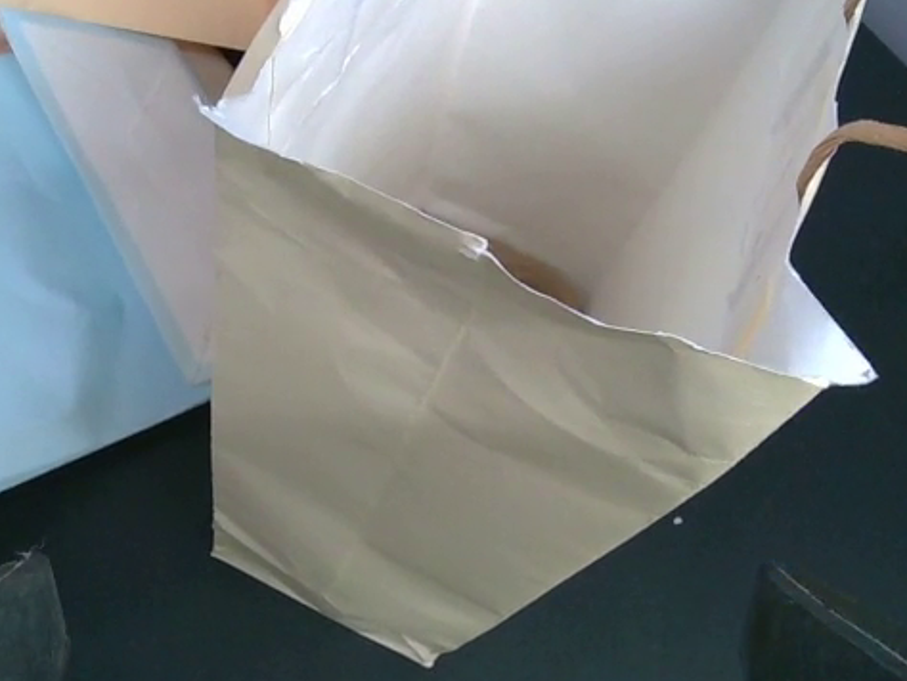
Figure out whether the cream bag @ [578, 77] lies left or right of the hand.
right
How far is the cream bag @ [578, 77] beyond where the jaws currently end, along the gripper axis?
26.6 centimeters
